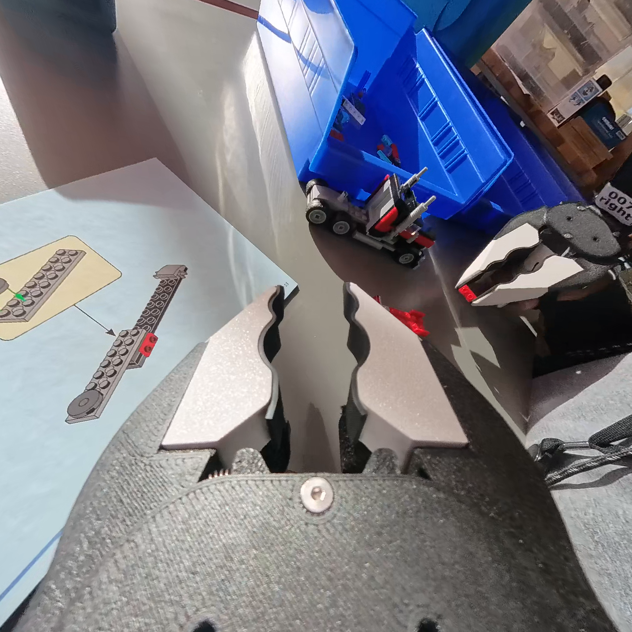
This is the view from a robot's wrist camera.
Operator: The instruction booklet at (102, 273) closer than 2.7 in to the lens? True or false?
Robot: False
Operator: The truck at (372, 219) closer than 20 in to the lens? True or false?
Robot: True
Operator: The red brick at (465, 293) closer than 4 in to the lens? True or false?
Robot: False
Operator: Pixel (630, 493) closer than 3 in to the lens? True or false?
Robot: False
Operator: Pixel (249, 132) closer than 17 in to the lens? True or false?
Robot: True
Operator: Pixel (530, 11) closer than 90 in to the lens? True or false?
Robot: True
